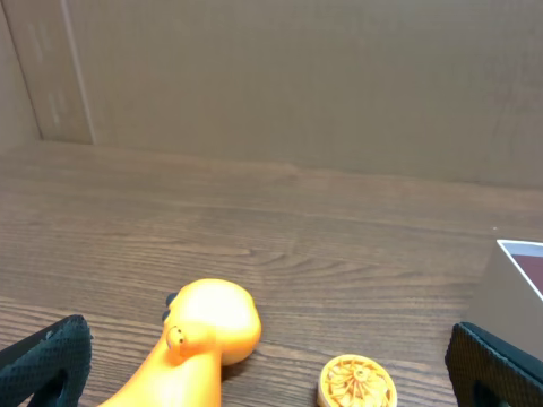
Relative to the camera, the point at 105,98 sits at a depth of 61.5 cm.
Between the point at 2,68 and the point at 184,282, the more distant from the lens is the point at 2,68.
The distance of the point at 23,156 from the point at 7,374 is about 67.1 cm.
